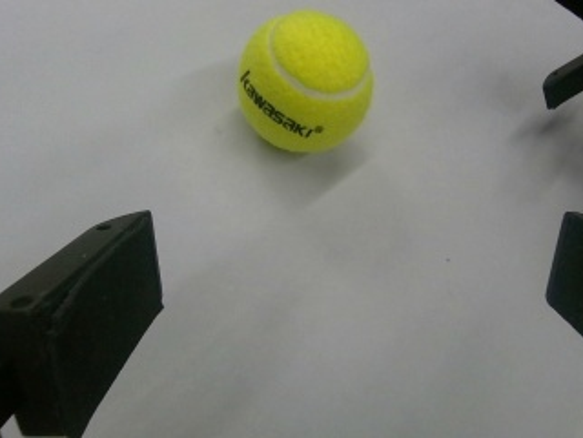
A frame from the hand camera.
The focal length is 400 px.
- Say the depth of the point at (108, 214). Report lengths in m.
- Around 0.177 meters.
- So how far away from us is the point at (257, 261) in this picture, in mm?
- Its depth is about 182 millimeters.
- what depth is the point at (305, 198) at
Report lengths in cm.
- The camera is 20.5 centimeters from the point at (305, 198).
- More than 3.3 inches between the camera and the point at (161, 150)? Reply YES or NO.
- YES
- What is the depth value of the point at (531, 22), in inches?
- The point at (531, 22) sits about 14.1 inches away.
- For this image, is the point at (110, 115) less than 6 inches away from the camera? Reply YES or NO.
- NO
